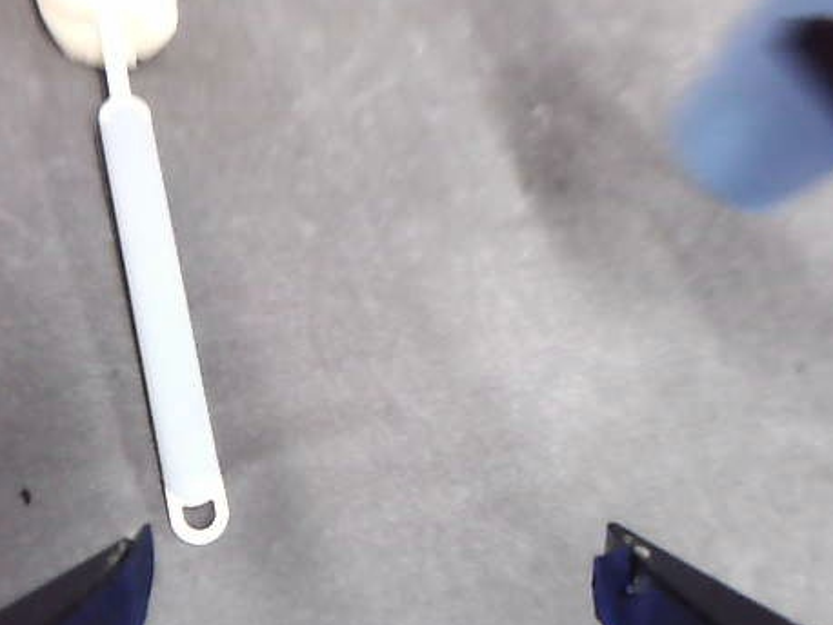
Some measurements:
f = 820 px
Operator: Give the along-axis distance from the fingertip plane to the brush at (155,315). [centimetres]
Robot: The along-axis distance from the fingertips to the brush at (155,315) works out to 16.3 centimeters.
Operator: Left or right of the claw is the brush at (155,315)?
Robot: In this image, the brush at (155,315) sits on the gripper's left.
